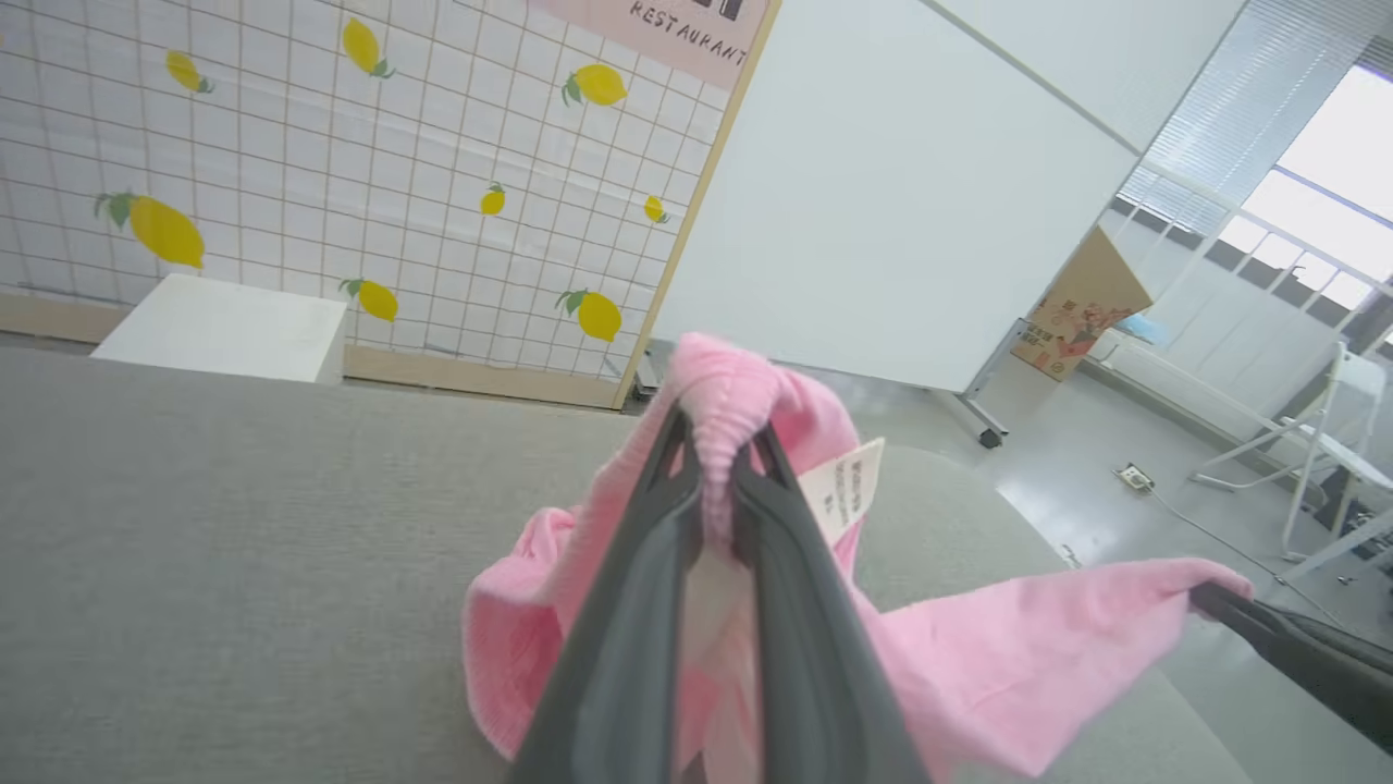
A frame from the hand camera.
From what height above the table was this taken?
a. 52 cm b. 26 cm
b
